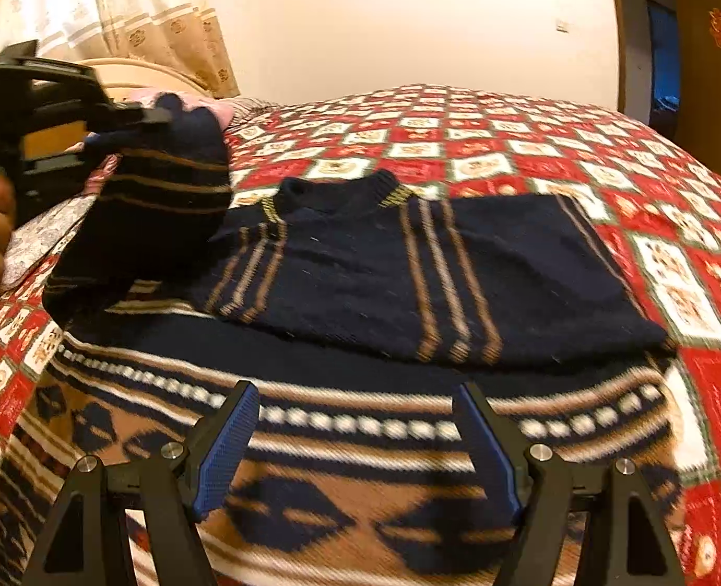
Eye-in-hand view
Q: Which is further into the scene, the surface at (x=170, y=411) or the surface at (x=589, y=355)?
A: The surface at (x=170, y=411)
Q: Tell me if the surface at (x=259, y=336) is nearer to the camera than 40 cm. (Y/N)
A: Y
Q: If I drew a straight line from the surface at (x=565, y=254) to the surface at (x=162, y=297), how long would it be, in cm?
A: Approx. 32.6 cm
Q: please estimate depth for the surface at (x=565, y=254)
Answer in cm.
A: Approx. 19.0 cm
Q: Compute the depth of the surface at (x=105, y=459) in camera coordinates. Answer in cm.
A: Approx. 12.9 cm
